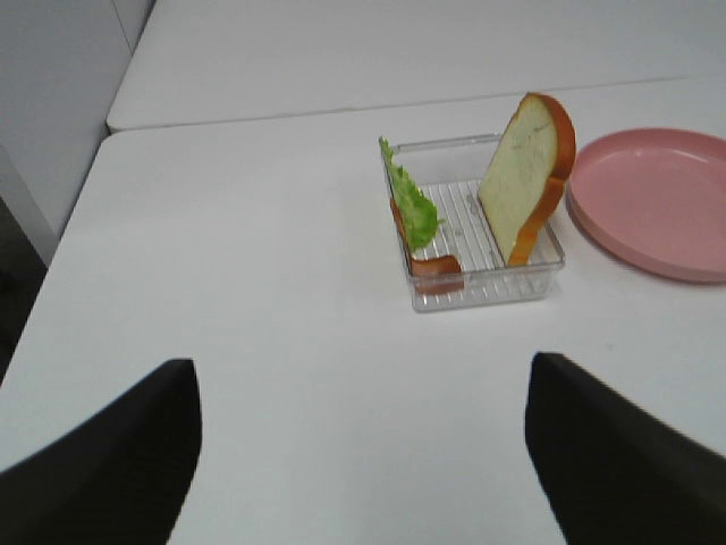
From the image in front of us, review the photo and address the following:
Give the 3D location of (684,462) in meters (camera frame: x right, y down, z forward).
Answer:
(0.044, 0.029, 0.077)

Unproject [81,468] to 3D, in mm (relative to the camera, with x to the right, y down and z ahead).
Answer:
(-38, 30, 77)

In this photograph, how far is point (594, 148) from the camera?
60.9cm

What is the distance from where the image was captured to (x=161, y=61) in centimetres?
85.0

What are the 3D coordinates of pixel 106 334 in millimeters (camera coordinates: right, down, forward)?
(-225, 76, 498)

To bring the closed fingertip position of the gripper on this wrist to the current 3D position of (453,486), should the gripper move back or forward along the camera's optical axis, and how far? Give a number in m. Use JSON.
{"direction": "forward", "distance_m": 0.271}

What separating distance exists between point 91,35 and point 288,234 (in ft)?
1.327

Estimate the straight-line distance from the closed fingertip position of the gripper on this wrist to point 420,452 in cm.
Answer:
31.5

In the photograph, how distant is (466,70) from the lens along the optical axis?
0.787 meters

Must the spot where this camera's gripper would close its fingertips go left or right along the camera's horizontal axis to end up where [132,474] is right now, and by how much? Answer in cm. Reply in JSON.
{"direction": "left", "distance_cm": 3.6}

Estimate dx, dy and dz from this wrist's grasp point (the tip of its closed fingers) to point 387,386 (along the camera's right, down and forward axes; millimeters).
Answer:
(21, 79, 327)

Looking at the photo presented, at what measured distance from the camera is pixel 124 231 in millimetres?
591

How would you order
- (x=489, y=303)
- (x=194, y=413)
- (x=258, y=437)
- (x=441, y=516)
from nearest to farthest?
1. (x=194, y=413)
2. (x=441, y=516)
3. (x=258, y=437)
4. (x=489, y=303)

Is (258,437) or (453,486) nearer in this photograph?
(453,486)

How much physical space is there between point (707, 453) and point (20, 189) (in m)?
0.613

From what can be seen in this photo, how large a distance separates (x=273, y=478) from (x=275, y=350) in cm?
10.9

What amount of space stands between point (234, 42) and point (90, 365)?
587 millimetres

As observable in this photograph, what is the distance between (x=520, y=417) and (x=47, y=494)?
40.1cm

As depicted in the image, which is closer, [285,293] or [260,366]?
[260,366]

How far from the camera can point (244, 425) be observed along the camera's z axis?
43.1 centimetres

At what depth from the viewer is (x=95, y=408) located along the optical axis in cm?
44.7

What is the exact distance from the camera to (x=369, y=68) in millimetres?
806

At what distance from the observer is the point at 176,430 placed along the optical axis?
0.345ft

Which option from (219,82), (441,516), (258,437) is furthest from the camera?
(219,82)

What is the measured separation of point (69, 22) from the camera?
2.207 feet

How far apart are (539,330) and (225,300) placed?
0.923 feet

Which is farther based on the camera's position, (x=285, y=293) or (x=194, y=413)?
(x=285, y=293)
